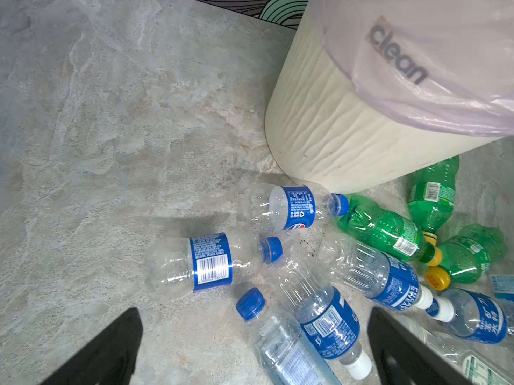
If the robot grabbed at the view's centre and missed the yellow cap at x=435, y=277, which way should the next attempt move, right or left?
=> right
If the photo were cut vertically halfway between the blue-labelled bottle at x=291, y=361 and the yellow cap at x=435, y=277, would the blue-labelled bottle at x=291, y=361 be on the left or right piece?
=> left
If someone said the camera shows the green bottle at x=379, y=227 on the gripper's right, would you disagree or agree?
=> agree
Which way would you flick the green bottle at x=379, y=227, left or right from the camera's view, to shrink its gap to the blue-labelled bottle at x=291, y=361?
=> left
